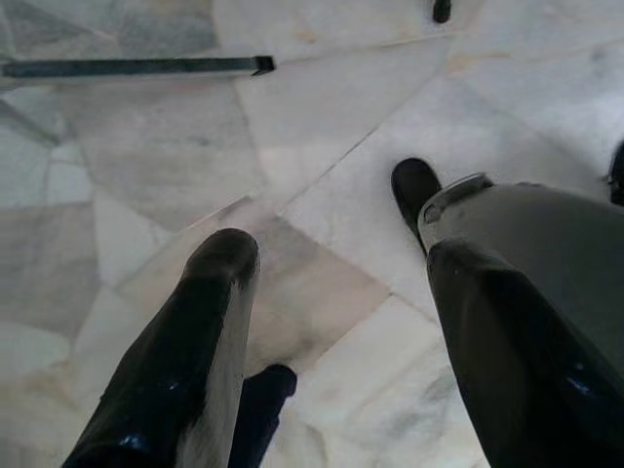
Distance between the spot at pixel 601,98 and the spot at pixel 409,269 please
A) 0.365 metres
B) 0.222 metres
=> A
Distance between the spot at pixel 379,18 and the marble floor @ 322,88 please
A) 0.129 metres
B) 0.375 metres
C) 0.219 metres
D) 0.640 metres
=> A
Distance between the spot at pixel 267,291 and the spot at pixel 432,147 please
A) 0.362 metres
B) 0.218 metres
=> A
Distance between the spot at pixel 462,282 and the spot at pixel 144,231 please
A) 0.373 metres
B) 0.717 metres
=> B
Give me the range from the camera to the marble floor @ 322,88.
A) 1.084 metres
B) 0.612 metres
=> B
